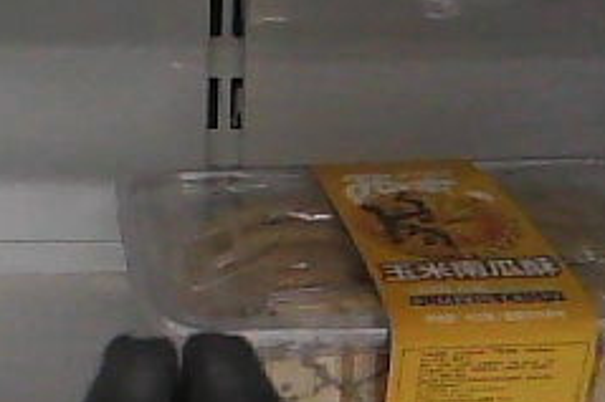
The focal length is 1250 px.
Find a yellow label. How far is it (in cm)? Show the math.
Pixel: (494, 324)
Endpoints: (393, 338), (593, 306)
Size in the image = sqrt((593 - 393)**2 + (338 - 306)**2) = 203 px
Real size ~ 7.2 cm
Distance from the camera = focal length * real size / size in the image = 1250 * 7.2 / 203 = 44.3 cm
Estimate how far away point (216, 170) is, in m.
0.561
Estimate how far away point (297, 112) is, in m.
0.632
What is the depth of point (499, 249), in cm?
47.1
